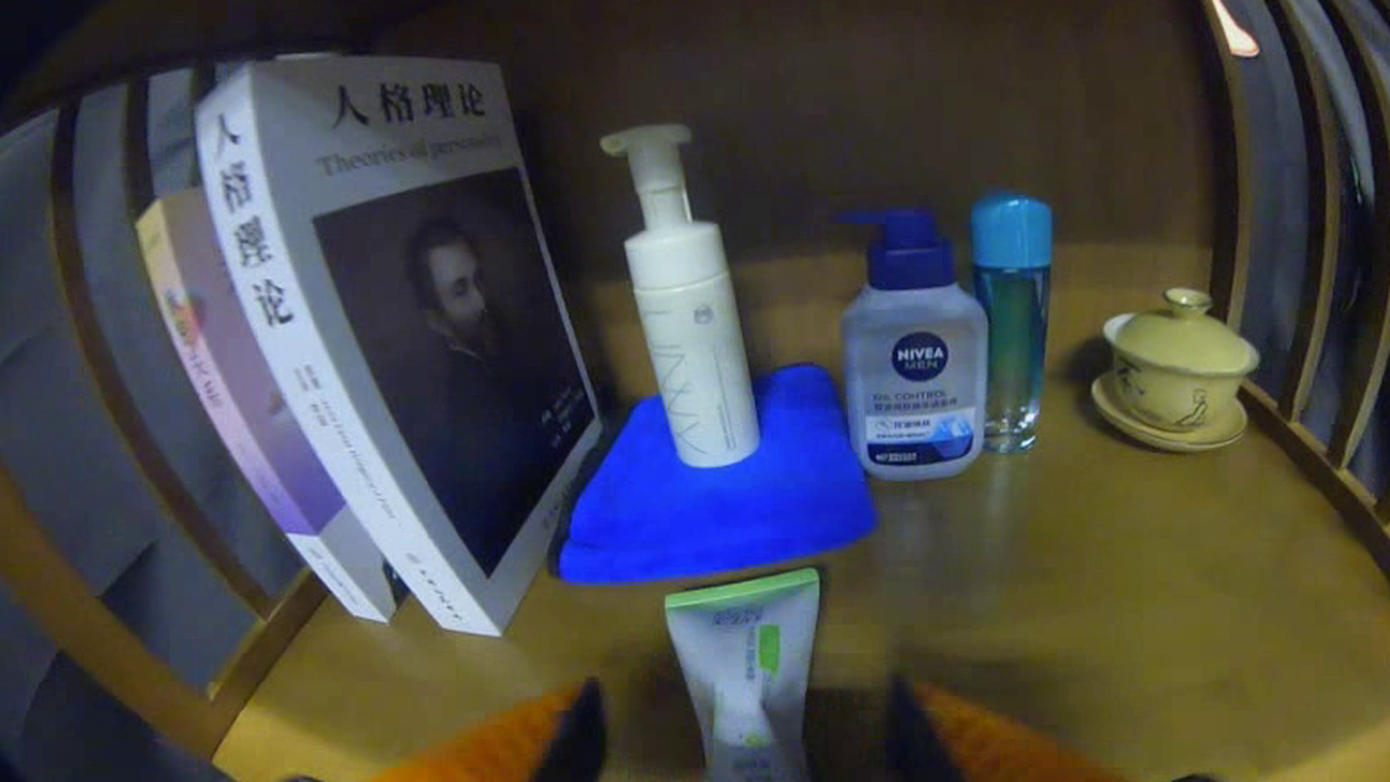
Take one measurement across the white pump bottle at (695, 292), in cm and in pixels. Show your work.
Real size ≈ 3.9 cm
Endpoints: (639, 305), (730, 284)
Size in pixels = √((730 − 639)² + (305 − 284)²) = 93 px
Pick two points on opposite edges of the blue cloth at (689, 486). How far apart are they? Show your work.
Real size ≈ 12.4 cm
Endpoints: (574, 514), (850, 448)
Size in pixels = √((850 − 574)² + (514 − 448)²) = 284 px
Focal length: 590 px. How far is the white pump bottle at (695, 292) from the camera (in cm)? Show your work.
Distance = focal length × real size ÷ size in pixels = 590 × 3.9 ÷ 93 = 24.7 cm
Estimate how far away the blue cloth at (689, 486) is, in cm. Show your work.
Distance = focal length × real size ÷ size in pixels = 590 × 12.4 ÷ 284 = 25.8 cm
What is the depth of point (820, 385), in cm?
32.2
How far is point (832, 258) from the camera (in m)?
0.308
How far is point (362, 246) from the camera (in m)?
0.151
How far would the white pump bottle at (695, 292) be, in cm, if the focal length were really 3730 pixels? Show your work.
Distance = focal length × real size ÷ size in pixels = 3730 × 3.9 ÷ 93 = 156.4 cm
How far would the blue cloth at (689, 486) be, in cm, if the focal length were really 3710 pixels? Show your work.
Distance = focal length × real size ÷ size in pixels = 3710 × 12.4 ÷ 284 = 162.0 cm
